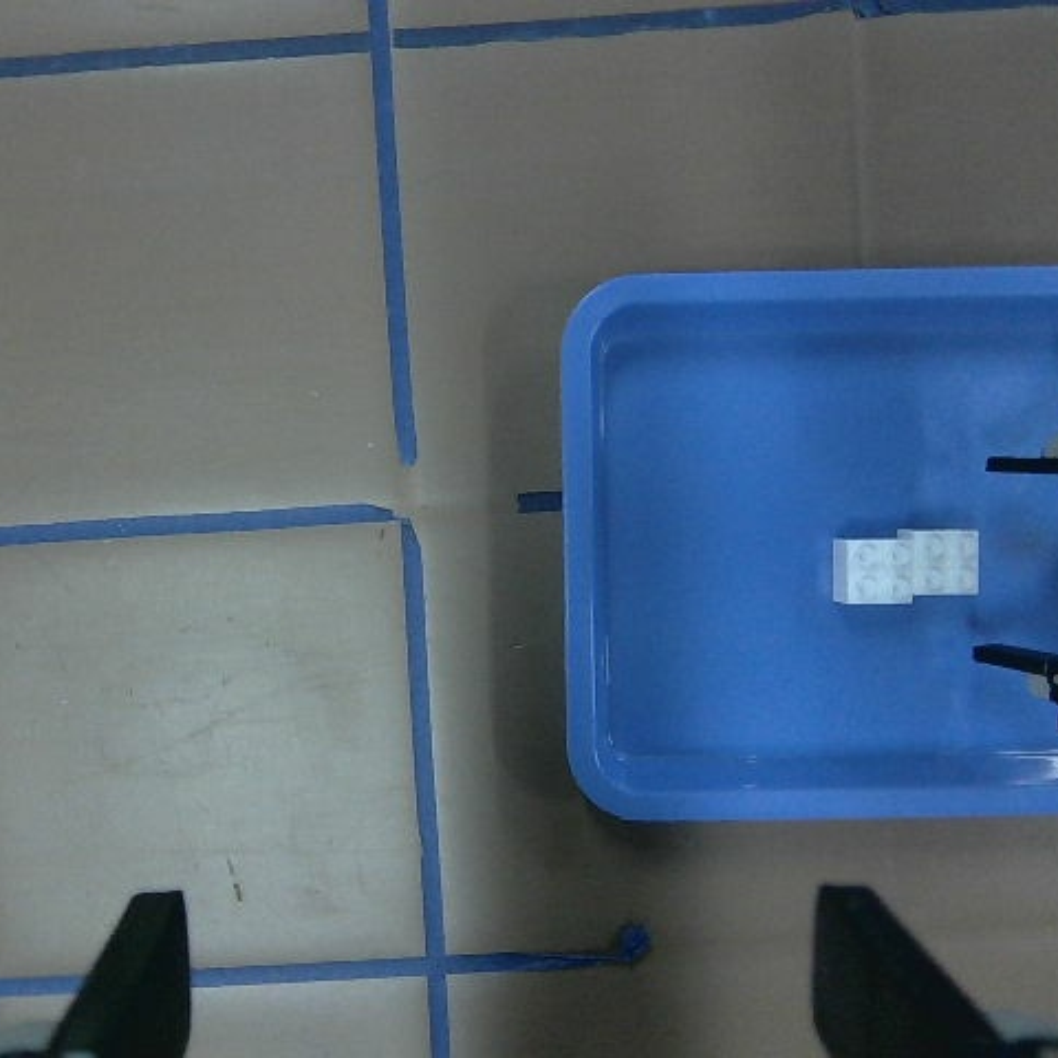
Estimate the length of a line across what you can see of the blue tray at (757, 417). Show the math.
Actual span ≈ 26.5 cm
Edges: (843, 273), (850, 817)
Span in pixels = √((850 − 843)² + (817 − 273)²) = 544 px
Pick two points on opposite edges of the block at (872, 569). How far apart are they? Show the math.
Actual span ≈ 3.0 cm
Edges: (872, 541), (872, 602)
Span in pixels = 602 − 541 = 61 px
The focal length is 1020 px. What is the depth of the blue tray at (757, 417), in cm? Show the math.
Distance from the camera = focal length × actual span / span in pixels = 1020 × 26.5 / 544 = 49.7 cm
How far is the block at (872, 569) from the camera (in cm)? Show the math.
Distance from the camera = focal length × actual span / span in pixels = 1020 × 3.0 / 61 = 50.2 cm
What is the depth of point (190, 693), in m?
0.53
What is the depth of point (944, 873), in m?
0.53
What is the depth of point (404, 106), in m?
0.52
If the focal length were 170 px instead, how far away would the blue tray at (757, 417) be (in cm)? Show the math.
Distance from the camera = focal length × actual span / span in pixels = 170 × 26.5 / 544 = 8.3 cm
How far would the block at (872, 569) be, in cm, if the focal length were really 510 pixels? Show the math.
Distance from the camera = focal length × actual span / span in pixels = 510 × 3.0 / 61 = 25.1 cm
